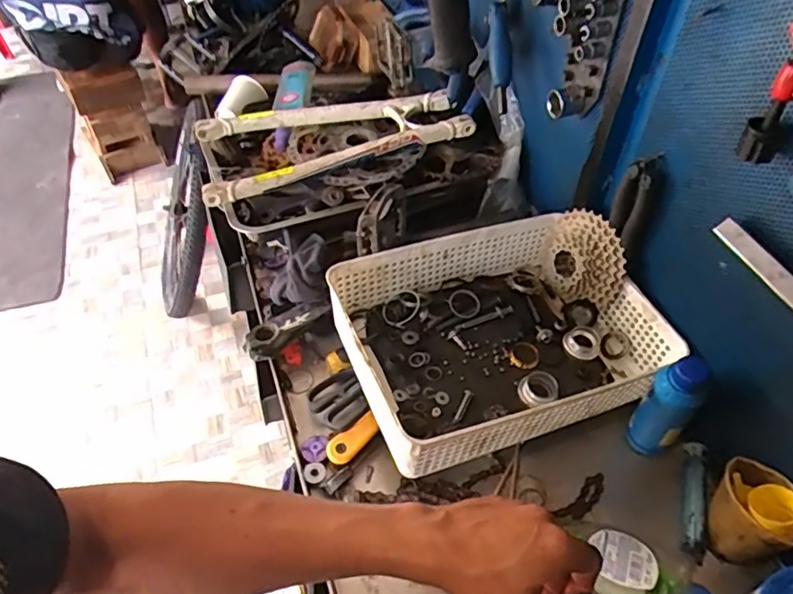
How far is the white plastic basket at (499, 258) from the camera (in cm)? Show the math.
Edge pixels: (367, 405), (651, 301)
Real size ≈ 33.9 cm
Size in pixels = √((651 - 367)² + (405 - 301)²) = 302 px
Focal length ≈ 570 px
Depth = focal length × real size / size in pixels = 570 × 33.9 / 302 = 64.0 cm
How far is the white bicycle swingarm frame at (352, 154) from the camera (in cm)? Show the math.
Edge pixels: (199, 140), (449, 105)
Real size ≈ 36.5 cm
Size in pixels = √((449 - 199)² + (140 - 105)²) = 252 px
Depth = focal length × real size / size in pixels = 570 × 36.5 / 252 = 82.6 cm
